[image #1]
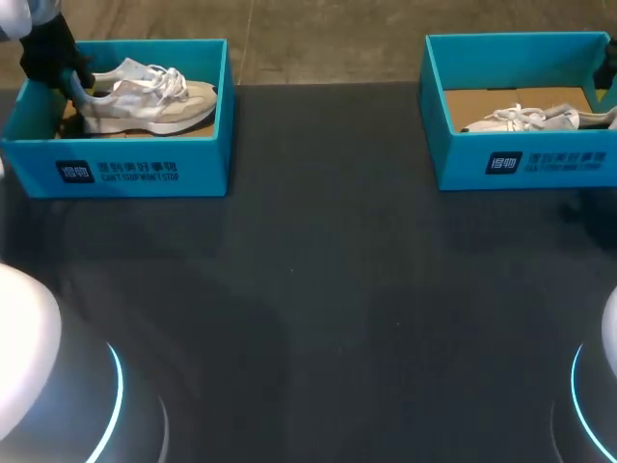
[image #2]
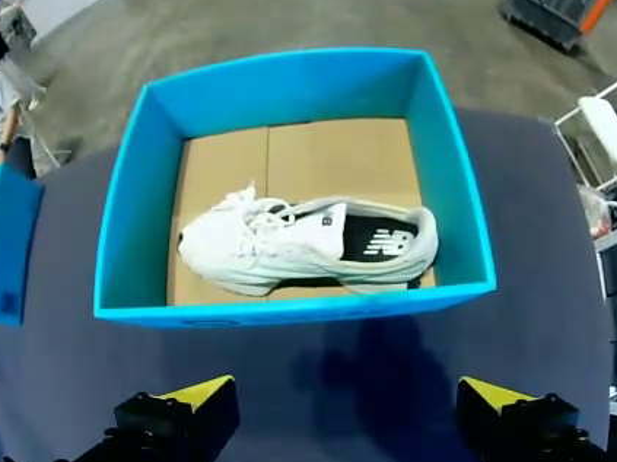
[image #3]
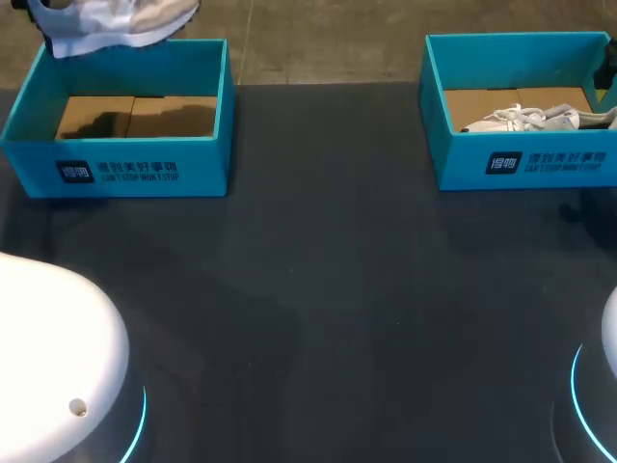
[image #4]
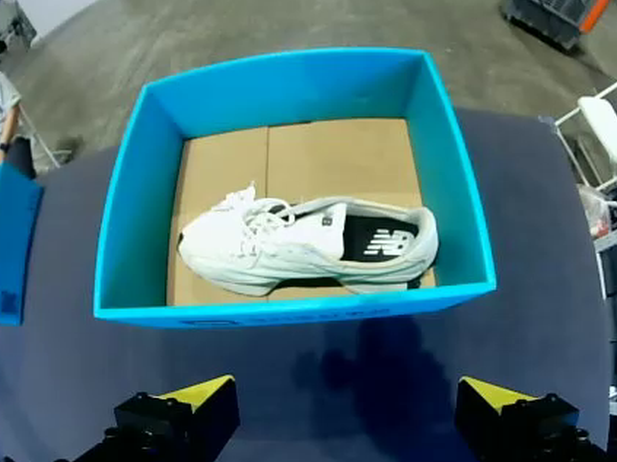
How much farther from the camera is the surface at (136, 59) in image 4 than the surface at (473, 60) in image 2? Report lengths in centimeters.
32.9 cm
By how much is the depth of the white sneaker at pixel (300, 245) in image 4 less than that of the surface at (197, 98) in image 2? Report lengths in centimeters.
10.9 cm
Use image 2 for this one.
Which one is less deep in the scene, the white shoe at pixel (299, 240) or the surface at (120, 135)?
the white shoe at pixel (299, 240)
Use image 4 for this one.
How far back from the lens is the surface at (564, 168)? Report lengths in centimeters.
40.5 cm
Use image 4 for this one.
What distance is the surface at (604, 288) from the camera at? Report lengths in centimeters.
89.2 cm
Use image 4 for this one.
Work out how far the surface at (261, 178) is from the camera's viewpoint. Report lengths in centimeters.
42.7 cm
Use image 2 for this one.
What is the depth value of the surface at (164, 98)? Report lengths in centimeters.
36.8 cm
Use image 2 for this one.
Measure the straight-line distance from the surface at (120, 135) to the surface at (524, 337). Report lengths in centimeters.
208.9 cm
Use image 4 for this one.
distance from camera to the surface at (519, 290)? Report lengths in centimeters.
34.2 cm
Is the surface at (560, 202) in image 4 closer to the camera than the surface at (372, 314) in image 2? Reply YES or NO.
NO
